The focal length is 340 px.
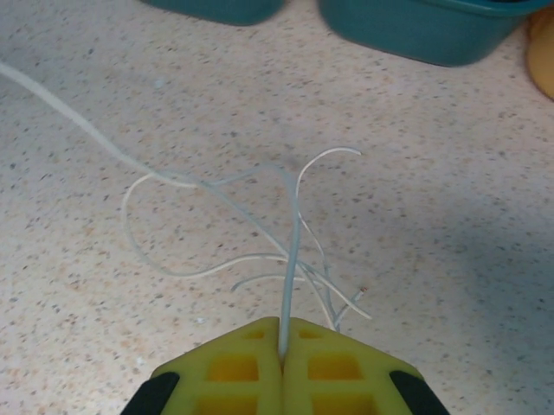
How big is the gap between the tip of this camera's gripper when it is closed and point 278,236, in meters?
0.13

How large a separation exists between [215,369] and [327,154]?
7.35 inches

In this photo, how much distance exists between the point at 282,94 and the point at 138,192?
4.90 inches

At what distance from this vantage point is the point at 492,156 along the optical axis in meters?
0.23

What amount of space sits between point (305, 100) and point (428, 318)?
0.17 meters

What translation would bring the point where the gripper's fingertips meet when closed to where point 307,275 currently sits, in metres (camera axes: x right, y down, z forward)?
(0.017, 0.005, 0.117)

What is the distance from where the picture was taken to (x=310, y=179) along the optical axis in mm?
231

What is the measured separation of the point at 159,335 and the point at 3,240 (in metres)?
0.12

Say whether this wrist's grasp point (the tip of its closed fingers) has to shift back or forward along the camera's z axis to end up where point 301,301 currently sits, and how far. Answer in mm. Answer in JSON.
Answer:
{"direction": "forward", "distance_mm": 114}

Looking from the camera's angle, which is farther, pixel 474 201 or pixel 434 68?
pixel 434 68

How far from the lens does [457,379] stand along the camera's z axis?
19.4cm

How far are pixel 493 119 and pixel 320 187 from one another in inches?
5.44

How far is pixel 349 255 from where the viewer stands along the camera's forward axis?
0.708ft

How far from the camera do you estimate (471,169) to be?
0.23 metres

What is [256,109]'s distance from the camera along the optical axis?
0.25 metres

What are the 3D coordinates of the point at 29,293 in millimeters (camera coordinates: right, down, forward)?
(-155, 52, 209)

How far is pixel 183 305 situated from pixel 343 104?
0.581 feet

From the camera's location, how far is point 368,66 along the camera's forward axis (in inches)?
10.13

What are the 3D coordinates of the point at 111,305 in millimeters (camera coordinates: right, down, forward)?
(-103, 58, 207)

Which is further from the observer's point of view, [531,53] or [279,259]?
[531,53]

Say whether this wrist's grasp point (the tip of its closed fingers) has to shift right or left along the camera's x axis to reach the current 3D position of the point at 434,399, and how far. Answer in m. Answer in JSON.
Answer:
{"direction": "right", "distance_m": 0.025}

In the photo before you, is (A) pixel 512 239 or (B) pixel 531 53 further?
(B) pixel 531 53

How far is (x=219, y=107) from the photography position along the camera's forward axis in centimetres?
24.7

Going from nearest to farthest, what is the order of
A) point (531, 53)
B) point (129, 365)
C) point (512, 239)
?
point (129, 365), point (512, 239), point (531, 53)

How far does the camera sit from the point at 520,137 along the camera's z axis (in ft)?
0.79

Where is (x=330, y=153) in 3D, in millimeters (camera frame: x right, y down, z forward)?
(36, -40, 236)

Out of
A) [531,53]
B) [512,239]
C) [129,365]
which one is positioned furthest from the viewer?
[531,53]
